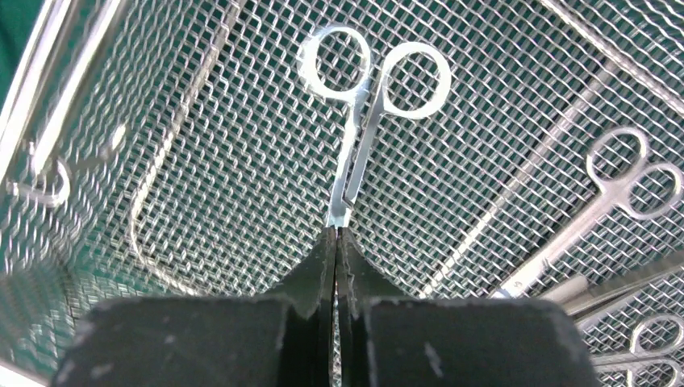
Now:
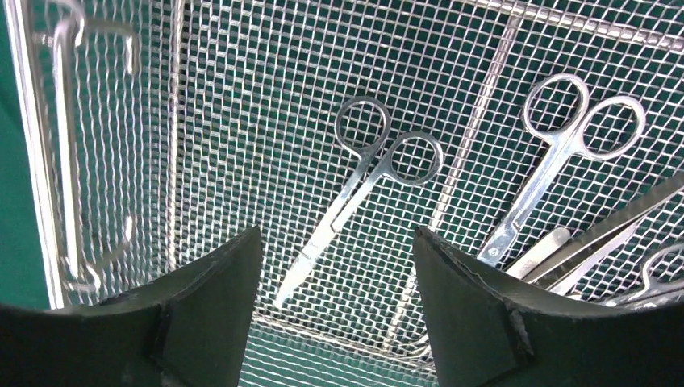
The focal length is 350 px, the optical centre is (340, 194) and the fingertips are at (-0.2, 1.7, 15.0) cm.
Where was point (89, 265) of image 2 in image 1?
[61, 162]
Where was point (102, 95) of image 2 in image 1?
out of view
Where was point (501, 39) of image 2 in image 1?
[596, 78]
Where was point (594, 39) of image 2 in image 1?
[667, 108]
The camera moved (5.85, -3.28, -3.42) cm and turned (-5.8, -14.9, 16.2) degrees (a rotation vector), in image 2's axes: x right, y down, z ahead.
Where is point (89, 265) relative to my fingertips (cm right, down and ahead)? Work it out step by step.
Match in image 1: (61, 162)
Lens distortion: small
Without the rotation = (61, 162) rotated by (5.8, 14.9, -16.2) degrees = (182, 190)
Disparity in x = 182 - 89 = 93 px
Pixels from centre = 182 - 340 = -158 px
Depth = (focal length × move right - pixels from centre × move ahead) / disparity = (350 × 5.85 - (-158) × (-3.42)) / 93 = (2047.5 - 540.36) / 93 = 1507.14 / 93 = 16.2 cm
Right of the camera ≈ -11.8 cm
Down from the camera ≈ 3.3 cm
From the fingertips = (right, down, depth) - fingertips = (-11.8, 3.3, 16.2) - (-0.2, 1.7, 15.0) = (-11.6, 1.6, 1.2) cm
If I closed now, would that point be between the fingertips? no
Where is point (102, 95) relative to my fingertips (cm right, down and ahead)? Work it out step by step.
Match in image 1: out of view, so can't triangulate
Depth by eye ≈ 14.3 cm
Right of the camera = (x - centre x) × depth / focal length = (102 - 340) × 14.3 / 350 = -9.7 cm
Down from the camera = (y - centre y) × depth / focal length = (95 - 194) × 14.3 / 350 = -4.0 cm
From the fingertips = (right, down, depth) - fingertips = (-9.7, -4.0, 14.3) - (-0.2, 1.7, 15.0) = (-9.5, -5.7, -0.7) cm
If I closed now, would that point be between the fingertips? no
